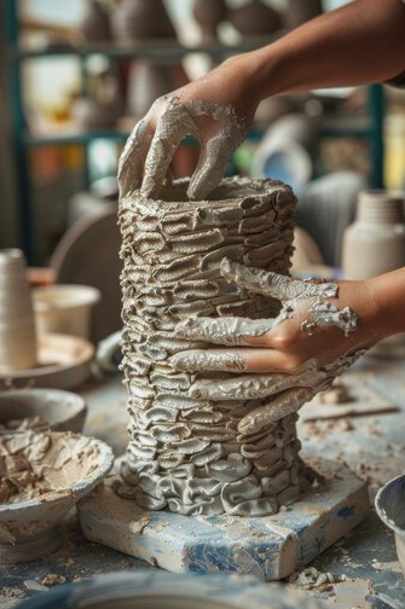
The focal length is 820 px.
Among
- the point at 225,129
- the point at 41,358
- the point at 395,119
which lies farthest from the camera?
the point at 395,119

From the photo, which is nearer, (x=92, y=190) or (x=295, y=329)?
(x=295, y=329)

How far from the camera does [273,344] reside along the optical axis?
1.27 metres

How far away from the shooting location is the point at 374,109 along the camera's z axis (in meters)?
4.32

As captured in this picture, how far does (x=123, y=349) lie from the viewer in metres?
1.51

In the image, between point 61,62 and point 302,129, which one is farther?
point 61,62

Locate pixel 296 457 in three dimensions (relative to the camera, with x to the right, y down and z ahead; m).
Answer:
(0.17, 0.28, 1.49)

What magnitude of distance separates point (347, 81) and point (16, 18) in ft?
12.0

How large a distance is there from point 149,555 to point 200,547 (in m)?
0.10

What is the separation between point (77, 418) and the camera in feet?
5.64

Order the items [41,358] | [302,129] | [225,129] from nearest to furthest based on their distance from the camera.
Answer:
[225,129] → [41,358] → [302,129]

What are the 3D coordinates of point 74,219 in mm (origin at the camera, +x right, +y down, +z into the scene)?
(-772, -514, 4976)

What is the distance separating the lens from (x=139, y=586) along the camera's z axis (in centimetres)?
89

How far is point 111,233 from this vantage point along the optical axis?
3014 millimetres

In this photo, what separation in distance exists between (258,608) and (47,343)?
1.68 metres

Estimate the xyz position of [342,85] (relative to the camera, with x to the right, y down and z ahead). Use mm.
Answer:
(297, -465, 1735)

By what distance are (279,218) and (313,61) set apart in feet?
1.31

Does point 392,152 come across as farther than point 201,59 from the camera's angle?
No

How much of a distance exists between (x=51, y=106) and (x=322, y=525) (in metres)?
6.71

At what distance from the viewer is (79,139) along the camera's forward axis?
199 inches

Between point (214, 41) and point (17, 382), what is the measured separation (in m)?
3.04

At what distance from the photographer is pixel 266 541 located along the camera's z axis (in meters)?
1.30

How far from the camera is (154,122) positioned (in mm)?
1476
